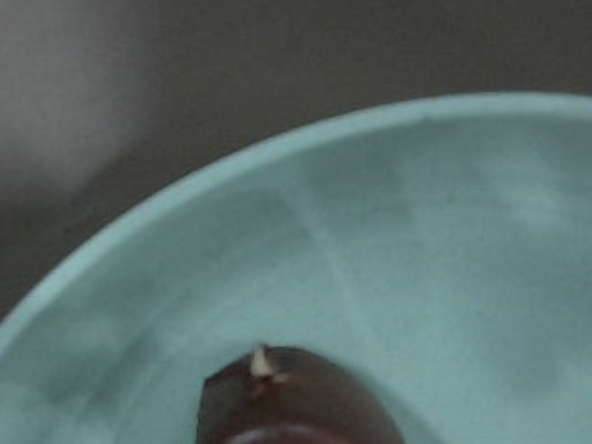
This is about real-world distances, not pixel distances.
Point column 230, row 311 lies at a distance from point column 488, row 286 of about 1.9 inches.
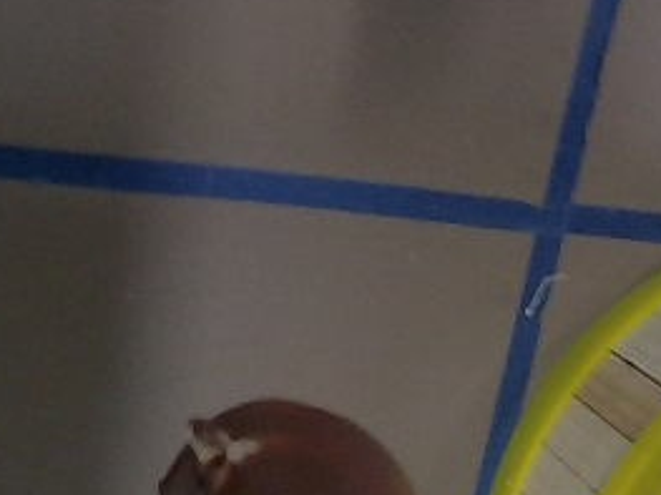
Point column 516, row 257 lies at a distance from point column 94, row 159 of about 5.4 inches.
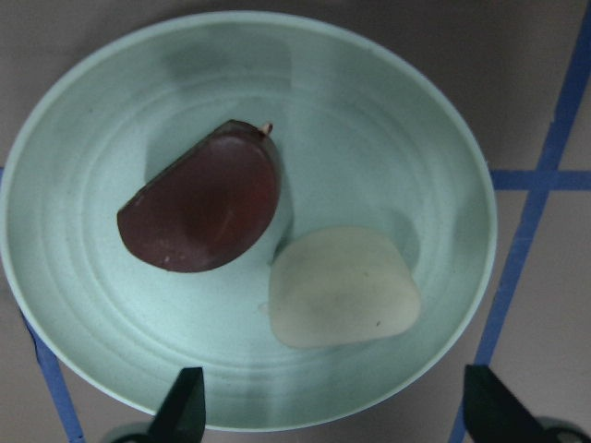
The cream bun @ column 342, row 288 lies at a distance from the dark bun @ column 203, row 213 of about 2.3 inches.
